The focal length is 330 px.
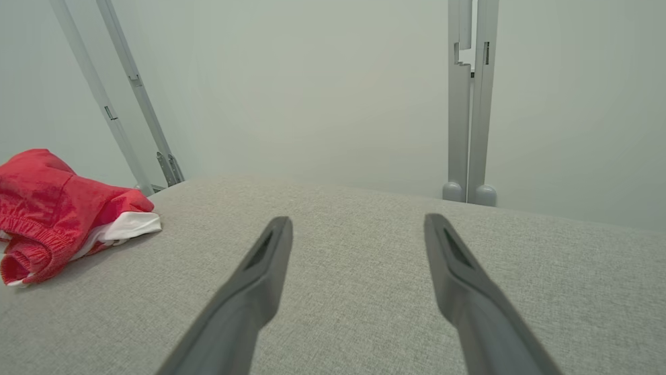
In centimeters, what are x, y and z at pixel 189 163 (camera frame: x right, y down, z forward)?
(-50.6, -8.4, 120.0)

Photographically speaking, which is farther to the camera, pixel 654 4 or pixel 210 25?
pixel 210 25

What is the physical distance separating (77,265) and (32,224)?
0.066 m

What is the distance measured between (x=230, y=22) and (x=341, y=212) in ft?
2.115

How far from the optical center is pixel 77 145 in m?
0.823

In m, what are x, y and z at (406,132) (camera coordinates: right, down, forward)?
(0.155, -0.115, 0.690)

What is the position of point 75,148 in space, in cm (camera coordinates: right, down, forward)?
(-62.5, -9.4, 82.0)

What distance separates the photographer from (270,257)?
0.300 feet

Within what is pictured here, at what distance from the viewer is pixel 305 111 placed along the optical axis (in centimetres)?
81.0

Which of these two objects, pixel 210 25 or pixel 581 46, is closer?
pixel 581 46

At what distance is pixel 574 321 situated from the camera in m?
0.210

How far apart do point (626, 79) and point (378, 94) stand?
40.6 centimetres

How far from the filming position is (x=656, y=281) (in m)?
0.230

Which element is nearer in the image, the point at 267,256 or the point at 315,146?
the point at 267,256

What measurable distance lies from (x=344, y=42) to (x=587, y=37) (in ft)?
1.352

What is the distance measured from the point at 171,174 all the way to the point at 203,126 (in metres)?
0.310

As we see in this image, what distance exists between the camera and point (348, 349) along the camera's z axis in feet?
0.726

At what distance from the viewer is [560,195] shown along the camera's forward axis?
1.892 ft

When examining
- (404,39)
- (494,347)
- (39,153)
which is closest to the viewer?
(494,347)

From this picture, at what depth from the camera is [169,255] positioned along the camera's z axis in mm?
366

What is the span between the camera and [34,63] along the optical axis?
2.428 feet

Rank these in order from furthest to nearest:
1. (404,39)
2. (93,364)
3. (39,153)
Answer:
(404,39) → (39,153) → (93,364)

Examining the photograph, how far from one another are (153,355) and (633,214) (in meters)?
0.700
